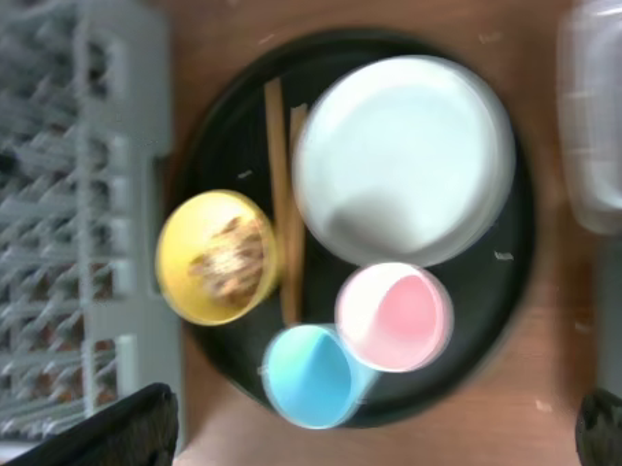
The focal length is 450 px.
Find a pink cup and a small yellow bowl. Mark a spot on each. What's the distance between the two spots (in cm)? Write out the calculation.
Pink cup: pixel (395, 314), depth ~ 34.4 cm
Small yellow bowl: pixel (206, 213), depth ~ 43.1 cm
Difference in the image plane ~ 19.8 cm
Depth difference = 43.1 - 34.4 = 8.7 cm
Distance = sqrt(difference in the image plane**2 + depth difference**2) = sqrt(19.8**2 + 8.7**2) = 21.6 cm
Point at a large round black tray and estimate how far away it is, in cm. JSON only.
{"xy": [482, 276], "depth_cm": 37.7}
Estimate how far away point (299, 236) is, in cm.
42.5
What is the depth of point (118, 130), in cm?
42.3
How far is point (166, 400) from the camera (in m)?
0.091
